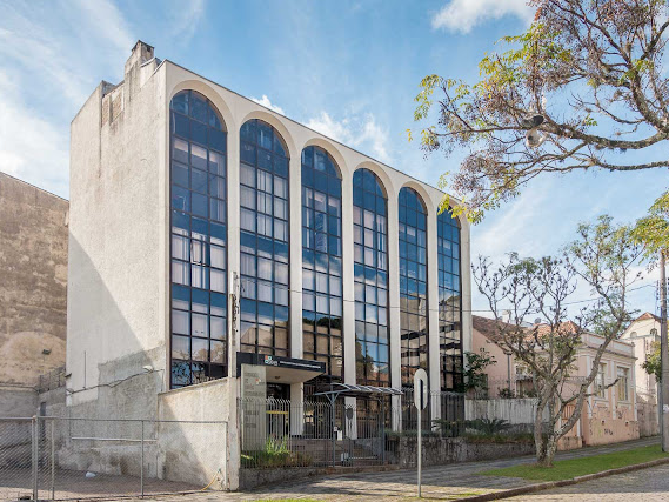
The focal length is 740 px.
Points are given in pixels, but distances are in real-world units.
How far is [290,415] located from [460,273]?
57.9ft

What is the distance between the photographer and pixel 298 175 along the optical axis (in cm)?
3109

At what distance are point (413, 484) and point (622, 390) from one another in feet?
93.8

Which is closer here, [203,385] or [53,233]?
[203,385]

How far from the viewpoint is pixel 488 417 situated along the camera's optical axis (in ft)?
114

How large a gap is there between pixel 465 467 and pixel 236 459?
31.6ft

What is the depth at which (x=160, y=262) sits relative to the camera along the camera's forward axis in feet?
83.6

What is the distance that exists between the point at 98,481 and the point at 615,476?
15117 mm

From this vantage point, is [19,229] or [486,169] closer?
[486,169]

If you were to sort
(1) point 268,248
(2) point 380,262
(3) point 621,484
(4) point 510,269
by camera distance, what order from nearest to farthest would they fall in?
1. (3) point 621,484
2. (4) point 510,269
3. (1) point 268,248
4. (2) point 380,262

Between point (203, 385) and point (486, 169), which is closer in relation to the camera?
point (486, 169)

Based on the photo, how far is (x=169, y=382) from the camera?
81.4 feet

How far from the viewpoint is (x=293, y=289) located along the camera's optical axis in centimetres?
2995

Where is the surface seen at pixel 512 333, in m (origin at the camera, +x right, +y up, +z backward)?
(5.93, -2.75, -24.56)

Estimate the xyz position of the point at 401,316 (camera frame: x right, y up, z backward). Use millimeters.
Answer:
(3216, -3159, -35335)

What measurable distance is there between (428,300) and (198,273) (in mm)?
14223

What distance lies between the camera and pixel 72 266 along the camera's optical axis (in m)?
32.0

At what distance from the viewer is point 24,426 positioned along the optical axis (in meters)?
31.8

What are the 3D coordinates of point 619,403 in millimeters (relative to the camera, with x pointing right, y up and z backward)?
(16132, -8666, -41597)

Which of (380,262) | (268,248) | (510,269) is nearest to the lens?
(510,269)

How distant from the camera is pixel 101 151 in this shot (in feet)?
101

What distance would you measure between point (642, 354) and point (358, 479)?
38.9 meters

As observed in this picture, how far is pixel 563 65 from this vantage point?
10550mm
